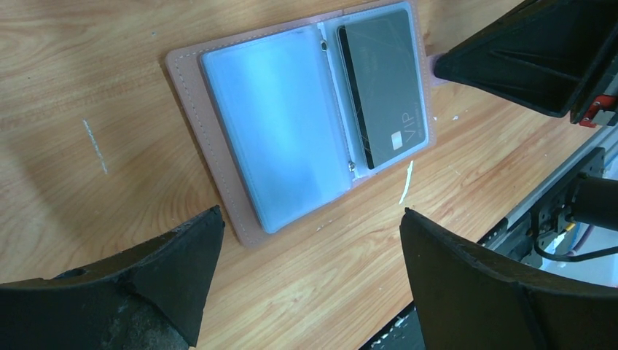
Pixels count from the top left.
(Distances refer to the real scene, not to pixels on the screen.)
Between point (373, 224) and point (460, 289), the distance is 140 mm.
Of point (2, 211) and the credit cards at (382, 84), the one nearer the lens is point (2, 211).
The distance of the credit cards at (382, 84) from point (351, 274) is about 132 mm.
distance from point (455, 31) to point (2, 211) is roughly 282 mm
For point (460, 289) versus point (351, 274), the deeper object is point (351, 274).
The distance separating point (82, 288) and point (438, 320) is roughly 100 mm.
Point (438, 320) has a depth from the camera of 104 mm.
